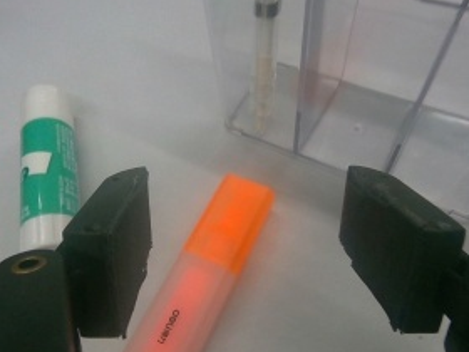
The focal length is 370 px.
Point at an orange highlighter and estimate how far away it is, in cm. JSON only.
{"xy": [201, 280], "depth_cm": 13.5}
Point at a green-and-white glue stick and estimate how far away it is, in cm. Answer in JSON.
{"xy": [46, 163], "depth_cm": 16.2}
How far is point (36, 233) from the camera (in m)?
0.144
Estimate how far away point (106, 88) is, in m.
0.219
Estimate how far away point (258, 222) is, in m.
0.148
